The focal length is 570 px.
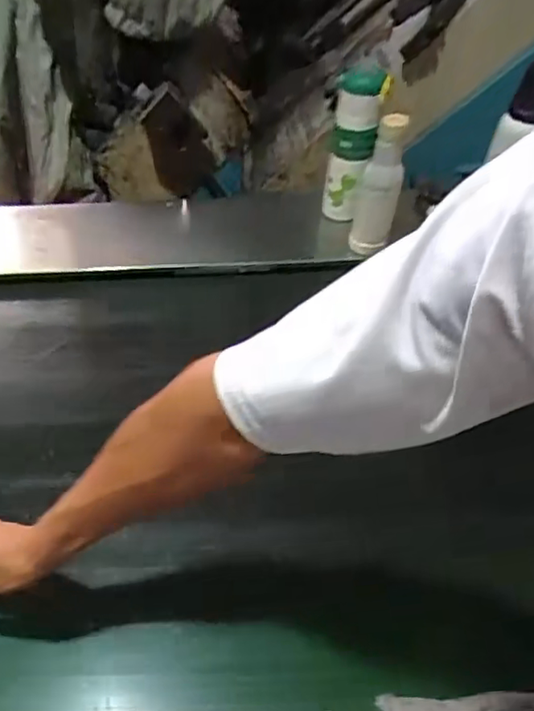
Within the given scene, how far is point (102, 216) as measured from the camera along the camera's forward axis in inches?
43.30

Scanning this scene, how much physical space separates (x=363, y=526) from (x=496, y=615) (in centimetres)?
15.7

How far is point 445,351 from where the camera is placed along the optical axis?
0.964 feet

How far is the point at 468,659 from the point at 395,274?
17.84 inches

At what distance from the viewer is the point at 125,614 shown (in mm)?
596

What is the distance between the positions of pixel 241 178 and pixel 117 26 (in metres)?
0.400

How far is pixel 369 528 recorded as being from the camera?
62.0 cm

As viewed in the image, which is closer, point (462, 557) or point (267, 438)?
point (267, 438)

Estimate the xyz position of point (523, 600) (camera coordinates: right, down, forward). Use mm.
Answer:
(256, 251, 571)

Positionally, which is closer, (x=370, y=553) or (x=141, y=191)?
(x=370, y=553)

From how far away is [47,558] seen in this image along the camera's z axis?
465 mm

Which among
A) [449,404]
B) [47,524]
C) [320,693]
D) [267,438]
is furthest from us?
[320,693]

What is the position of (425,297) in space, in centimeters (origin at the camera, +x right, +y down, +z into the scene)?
(7.1, -2.2, 29.1)

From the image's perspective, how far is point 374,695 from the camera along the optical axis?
0.541 metres

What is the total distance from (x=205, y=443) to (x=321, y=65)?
111.4 cm

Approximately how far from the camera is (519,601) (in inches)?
22.51

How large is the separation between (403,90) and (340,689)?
3.443 ft

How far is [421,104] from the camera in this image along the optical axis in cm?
123.8

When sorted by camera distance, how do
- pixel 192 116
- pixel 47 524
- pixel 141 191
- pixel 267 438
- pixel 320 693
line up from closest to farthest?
pixel 267 438
pixel 47 524
pixel 320 693
pixel 192 116
pixel 141 191

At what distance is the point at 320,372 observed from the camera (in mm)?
328

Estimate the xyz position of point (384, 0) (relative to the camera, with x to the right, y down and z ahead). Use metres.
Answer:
(0.204, -0.641, 1.323)

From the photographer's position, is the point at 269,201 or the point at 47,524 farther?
the point at 269,201

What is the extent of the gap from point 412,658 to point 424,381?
41.4 cm
